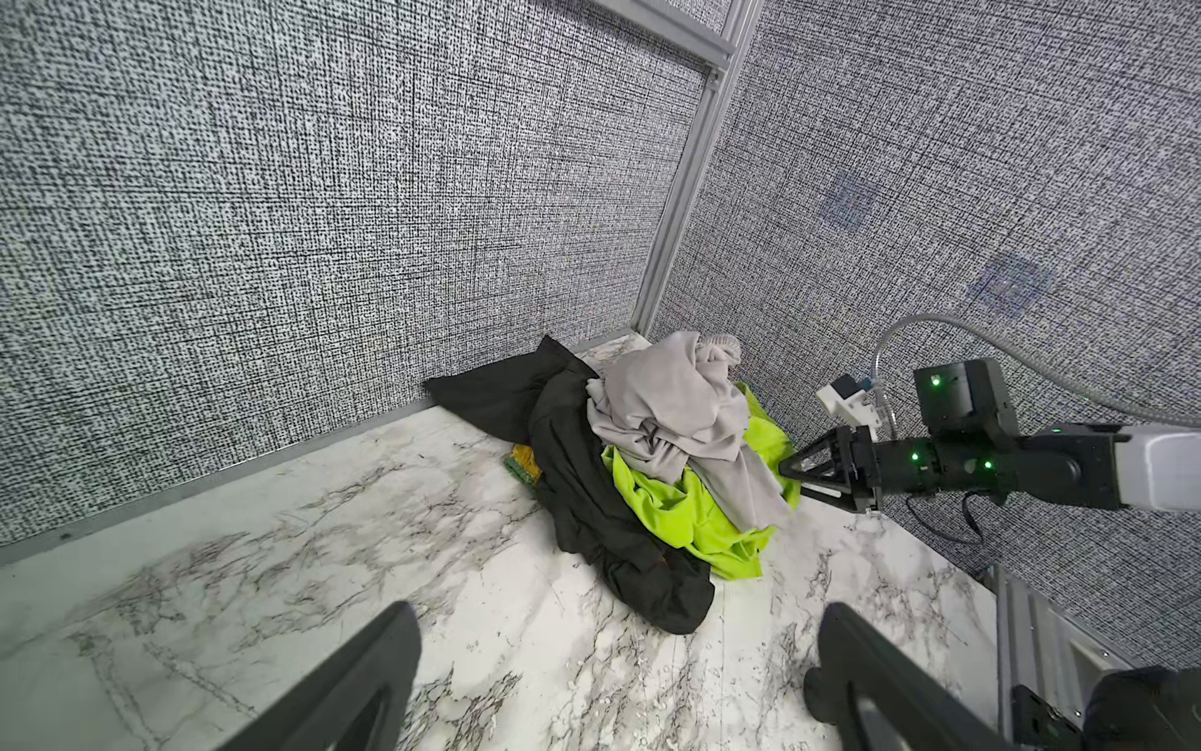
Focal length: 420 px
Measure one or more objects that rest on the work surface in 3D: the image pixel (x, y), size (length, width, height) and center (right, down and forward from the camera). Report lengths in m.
1. black cloth: [538, 398]; [0.432, 0.219, 0.084]; [-0.011, 0.081, 0.534] m

